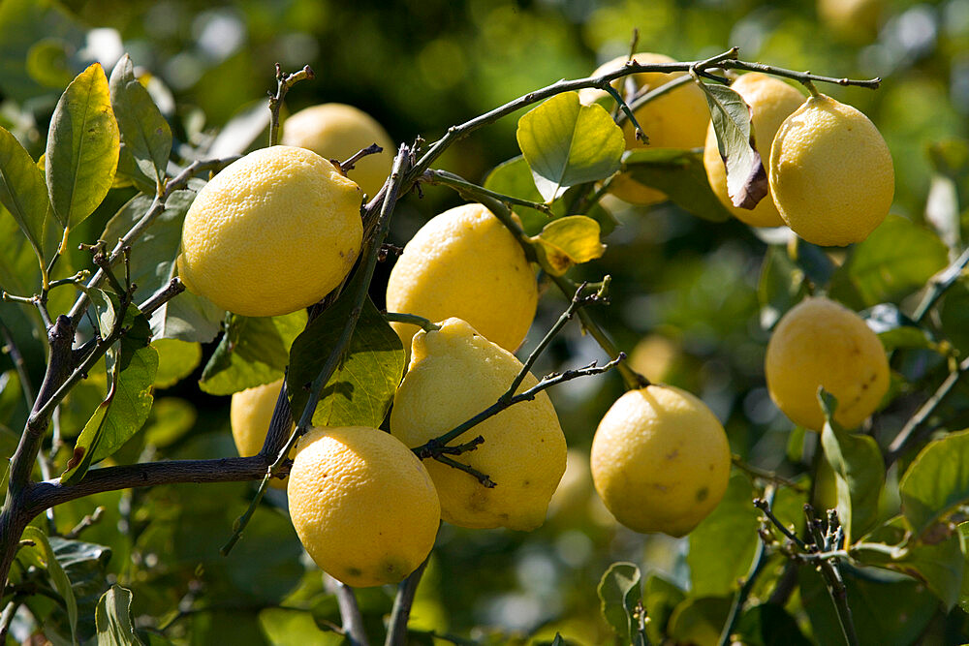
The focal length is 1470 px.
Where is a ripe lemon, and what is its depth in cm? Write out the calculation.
Position in the image: (507, 435)
Opposite edges: (421, 330), (534, 528)
Size in pixels = √((534 − 421)² + (528 − 330)²) = 228 px
Real size ≈ 8.8 cm
Distance = focal length × real size / size in pixels = 1470 × 8.8 / 228 = 56.7 cm
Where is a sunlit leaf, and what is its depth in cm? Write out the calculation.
Position in the image: (119, 397)
Opposite edges: (78, 480), (146, 320)
Size in pixels = √((146 − 78)² + (480 − 320)²) = 174 px
Real size ≈ 6.6 cm
Distance = focal length × real size / size in pixels = 1470 × 6.6 / 174 = 55.8 cm
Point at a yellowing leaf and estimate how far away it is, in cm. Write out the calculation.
Position in the image: (568, 243)
Opposite edges: (538, 256), (599, 230)
Size in pixels = √((599 − 538)² + (256 − 230)²) = 66 px
Real size ≈ 2.8 cm
Distance = focal length × real size / size in pixels = 1470 × 2.8 / 66 = 62.4 cm
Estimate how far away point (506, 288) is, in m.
0.623
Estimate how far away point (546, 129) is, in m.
0.615
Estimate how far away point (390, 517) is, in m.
0.518
